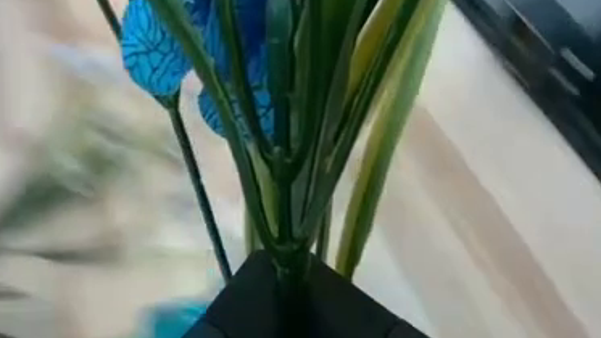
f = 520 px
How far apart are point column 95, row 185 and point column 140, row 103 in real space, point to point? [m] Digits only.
0.092
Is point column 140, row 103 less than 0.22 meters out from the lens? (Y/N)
N
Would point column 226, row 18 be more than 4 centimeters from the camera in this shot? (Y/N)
Y
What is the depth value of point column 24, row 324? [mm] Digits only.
393
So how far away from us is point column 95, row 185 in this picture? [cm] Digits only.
45.3
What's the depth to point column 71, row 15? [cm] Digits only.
54.9
